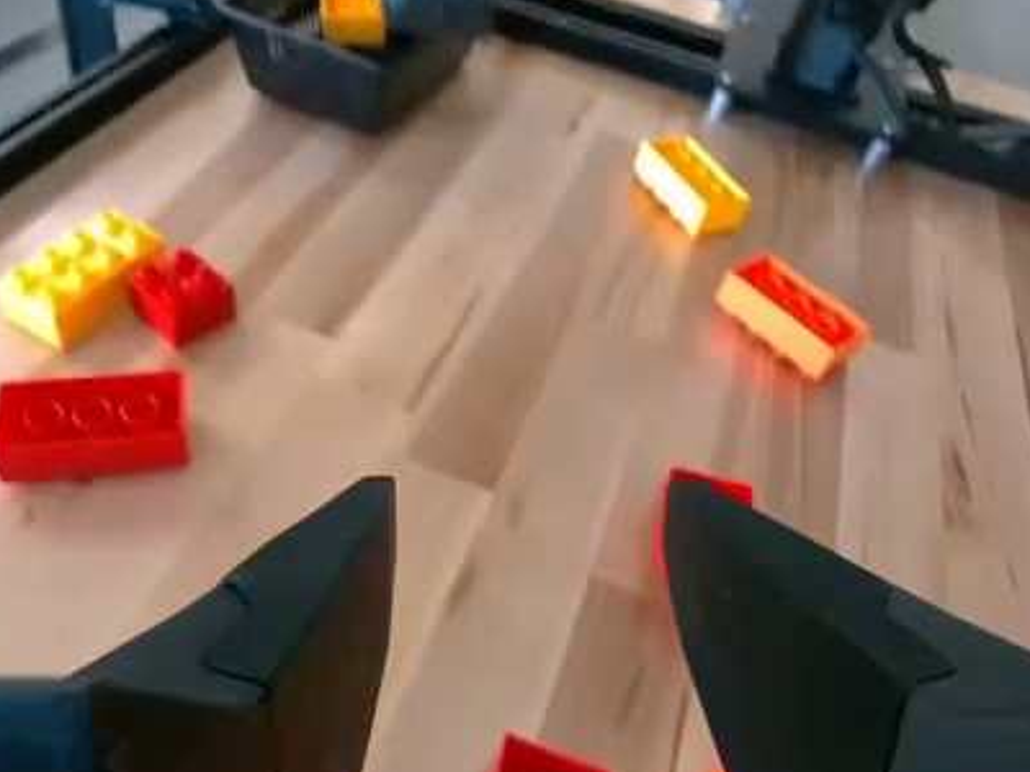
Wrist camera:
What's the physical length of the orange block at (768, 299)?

About 6.9 centimetres

